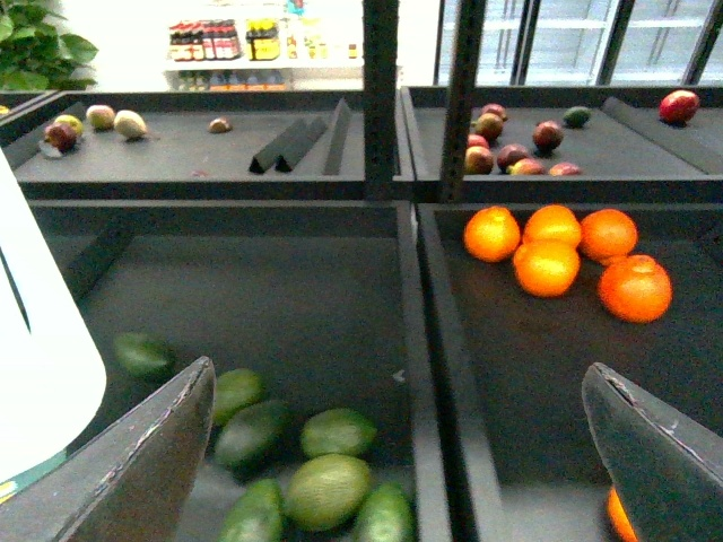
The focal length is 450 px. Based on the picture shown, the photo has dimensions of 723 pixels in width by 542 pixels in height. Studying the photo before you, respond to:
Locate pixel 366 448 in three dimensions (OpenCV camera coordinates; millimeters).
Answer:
(5, 188, 488)

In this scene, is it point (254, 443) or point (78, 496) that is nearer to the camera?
point (78, 496)

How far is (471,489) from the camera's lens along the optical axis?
399 mm

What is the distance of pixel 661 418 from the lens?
0.079 meters

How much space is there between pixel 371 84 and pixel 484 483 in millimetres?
612

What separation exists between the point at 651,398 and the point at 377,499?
1.229 feet

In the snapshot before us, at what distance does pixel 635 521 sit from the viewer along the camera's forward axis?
0.277ft

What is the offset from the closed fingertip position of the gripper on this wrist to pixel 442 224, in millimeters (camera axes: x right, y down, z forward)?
(144, -122, 752)

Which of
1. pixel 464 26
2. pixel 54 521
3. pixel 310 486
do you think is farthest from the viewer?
pixel 464 26

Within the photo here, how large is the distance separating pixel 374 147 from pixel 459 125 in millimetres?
150

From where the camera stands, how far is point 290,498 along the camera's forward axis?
42.1 cm

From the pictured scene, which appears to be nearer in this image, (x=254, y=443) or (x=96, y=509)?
(x=96, y=509)

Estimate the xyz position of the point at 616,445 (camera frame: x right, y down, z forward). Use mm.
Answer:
(50, 34, 88)

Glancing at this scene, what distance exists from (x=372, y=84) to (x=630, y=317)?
54.5 centimetres

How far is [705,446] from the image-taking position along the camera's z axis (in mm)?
73

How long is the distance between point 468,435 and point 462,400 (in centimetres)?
4.4

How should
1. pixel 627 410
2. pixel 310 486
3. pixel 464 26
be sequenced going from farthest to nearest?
pixel 464 26, pixel 310 486, pixel 627 410

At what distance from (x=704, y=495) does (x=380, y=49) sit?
74.5 centimetres

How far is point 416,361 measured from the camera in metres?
0.538

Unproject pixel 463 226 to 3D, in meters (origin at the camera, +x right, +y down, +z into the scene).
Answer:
(0.194, -0.096, 0.858)

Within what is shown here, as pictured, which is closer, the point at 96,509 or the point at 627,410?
the point at 96,509

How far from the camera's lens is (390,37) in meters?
0.694

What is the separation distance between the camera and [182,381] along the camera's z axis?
88 mm

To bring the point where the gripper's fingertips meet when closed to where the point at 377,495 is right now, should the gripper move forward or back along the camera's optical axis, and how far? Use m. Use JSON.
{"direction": "forward", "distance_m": 0.318}

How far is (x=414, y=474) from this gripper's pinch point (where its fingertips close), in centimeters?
35.8

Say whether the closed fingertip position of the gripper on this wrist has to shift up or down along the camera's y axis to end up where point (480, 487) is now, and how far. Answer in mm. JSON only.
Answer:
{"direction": "down", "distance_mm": 166}

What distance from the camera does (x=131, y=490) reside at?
0.229ft
